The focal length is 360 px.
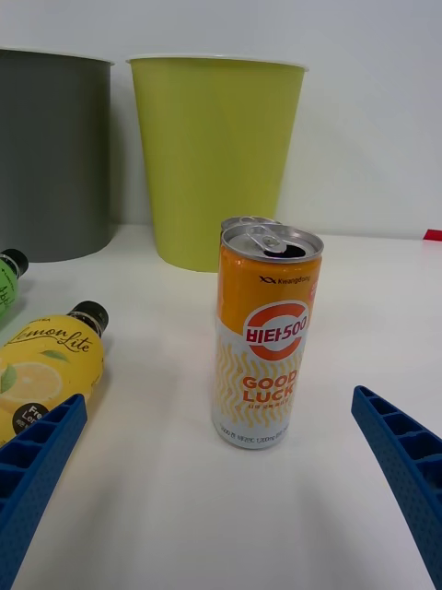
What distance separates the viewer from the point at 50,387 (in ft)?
0.640

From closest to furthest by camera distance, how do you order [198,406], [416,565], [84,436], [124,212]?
[416,565]
[84,436]
[198,406]
[124,212]

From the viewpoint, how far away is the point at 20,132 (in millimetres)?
376

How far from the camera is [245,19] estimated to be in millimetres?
462

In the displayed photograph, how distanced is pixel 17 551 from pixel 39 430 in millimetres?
37

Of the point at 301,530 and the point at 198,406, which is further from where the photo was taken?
the point at 198,406

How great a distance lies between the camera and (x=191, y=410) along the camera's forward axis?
0.256 metres

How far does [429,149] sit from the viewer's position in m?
0.538

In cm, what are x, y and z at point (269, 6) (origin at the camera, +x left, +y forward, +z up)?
(-6.3, 45.5, 36.8)

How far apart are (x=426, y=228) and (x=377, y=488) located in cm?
51.7

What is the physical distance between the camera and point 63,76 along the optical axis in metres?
0.366

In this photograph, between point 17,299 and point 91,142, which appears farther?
point 91,142

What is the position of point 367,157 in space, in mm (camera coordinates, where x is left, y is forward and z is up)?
(-225, 545, 211)

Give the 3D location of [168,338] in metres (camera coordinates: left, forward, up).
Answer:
(0.046, 0.329, -0.039)

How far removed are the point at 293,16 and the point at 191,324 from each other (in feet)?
1.378

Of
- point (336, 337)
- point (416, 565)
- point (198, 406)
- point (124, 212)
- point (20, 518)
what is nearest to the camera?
point (20, 518)

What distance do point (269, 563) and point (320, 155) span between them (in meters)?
0.522

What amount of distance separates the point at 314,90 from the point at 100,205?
336mm

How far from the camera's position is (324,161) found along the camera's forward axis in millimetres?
550

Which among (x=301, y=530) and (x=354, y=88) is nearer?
(x=301, y=530)

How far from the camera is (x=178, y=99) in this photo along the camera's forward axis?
13.91 inches

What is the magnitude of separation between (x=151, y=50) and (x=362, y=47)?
0.281m

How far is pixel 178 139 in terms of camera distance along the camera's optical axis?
37.7 centimetres
